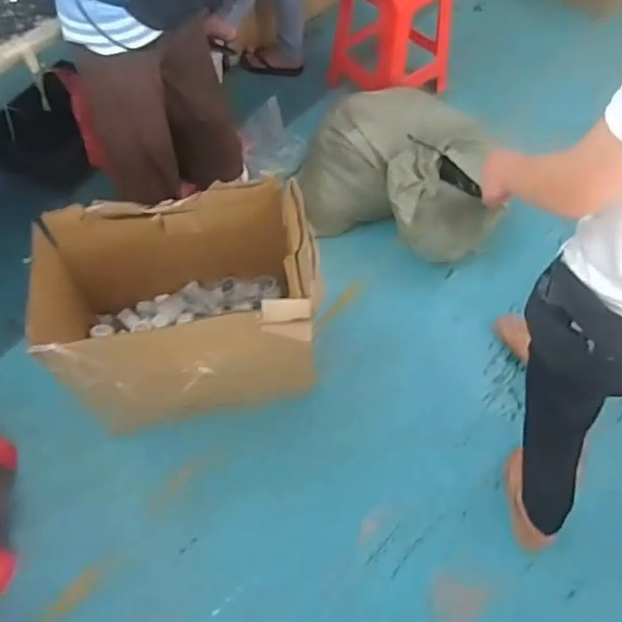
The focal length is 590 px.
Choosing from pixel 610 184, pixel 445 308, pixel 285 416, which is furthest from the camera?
pixel 445 308

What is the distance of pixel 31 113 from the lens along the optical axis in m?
2.058

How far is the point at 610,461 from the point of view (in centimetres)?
160.5

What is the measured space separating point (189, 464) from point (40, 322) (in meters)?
0.515

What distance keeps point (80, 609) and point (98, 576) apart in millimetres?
79

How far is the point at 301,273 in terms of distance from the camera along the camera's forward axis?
4.517 feet

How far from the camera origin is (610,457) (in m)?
1.607

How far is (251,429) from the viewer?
62.49 inches

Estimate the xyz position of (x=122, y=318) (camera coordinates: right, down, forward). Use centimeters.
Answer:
(-54.3, 2.0, 171.0)

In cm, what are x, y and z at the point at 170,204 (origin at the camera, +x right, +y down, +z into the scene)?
(-34.3, -26.0, 144.7)

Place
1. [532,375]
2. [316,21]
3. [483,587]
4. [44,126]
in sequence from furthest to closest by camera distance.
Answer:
[316,21]
[44,126]
[483,587]
[532,375]

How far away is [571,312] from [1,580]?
4.814ft

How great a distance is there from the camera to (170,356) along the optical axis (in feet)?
4.570

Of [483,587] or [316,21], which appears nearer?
[483,587]

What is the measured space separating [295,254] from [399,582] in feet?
2.790

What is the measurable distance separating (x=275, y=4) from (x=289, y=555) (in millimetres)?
1951

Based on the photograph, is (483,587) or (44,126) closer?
(483,587)

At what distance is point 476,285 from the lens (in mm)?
1892

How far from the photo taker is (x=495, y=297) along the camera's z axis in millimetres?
1861

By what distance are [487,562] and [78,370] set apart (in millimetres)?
1073

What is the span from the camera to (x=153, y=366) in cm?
137.8

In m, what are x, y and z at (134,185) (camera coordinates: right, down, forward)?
(-0.512, -0.363, 1.717)

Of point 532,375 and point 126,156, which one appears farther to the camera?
point 126,156
